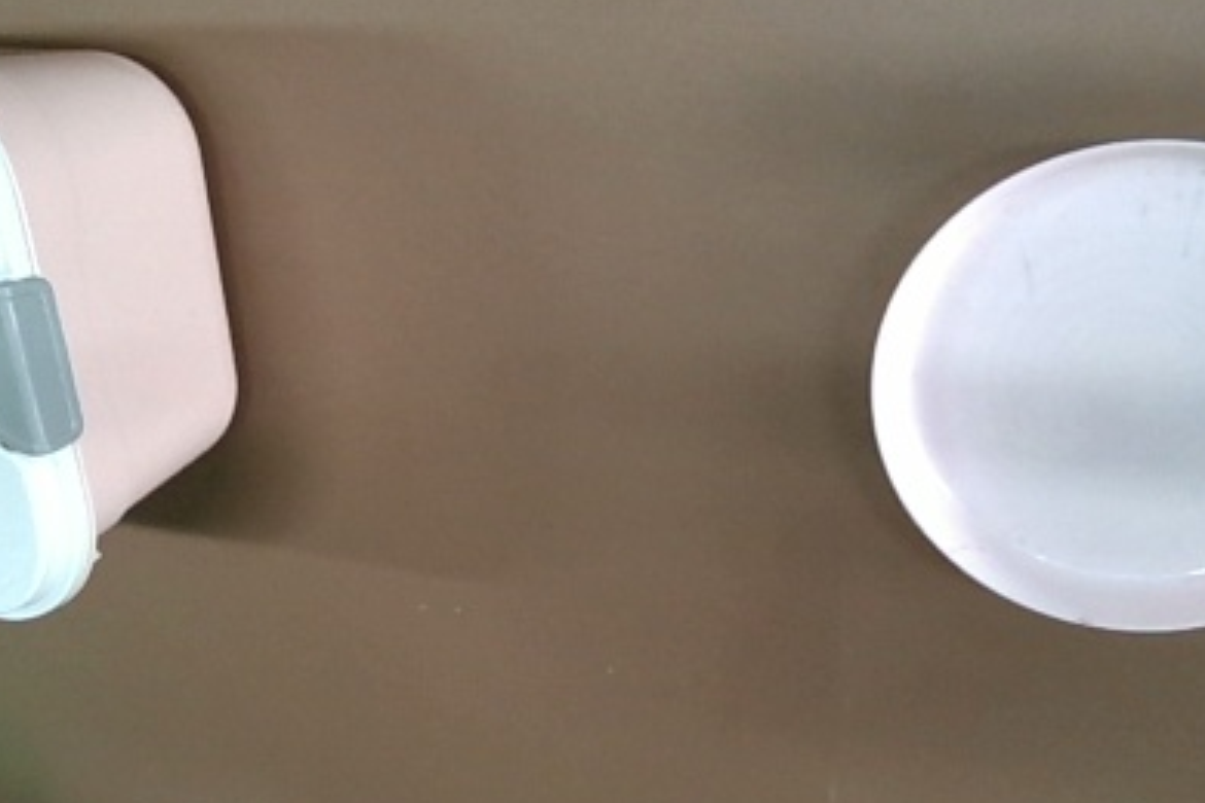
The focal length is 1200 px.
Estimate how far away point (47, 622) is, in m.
0.730
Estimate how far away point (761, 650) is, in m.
0.543
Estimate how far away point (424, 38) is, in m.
0.487
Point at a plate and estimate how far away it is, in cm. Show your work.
Location: (1154, 372)
Opposite edges: (1157, 140), (1157, 628)
Apparent size = 628 - 140 = 488 px
True size: about 18.2 cm
Depth = focal length * true size / apparent size = 1200 * 18.2 / 488 = 44.8 cm
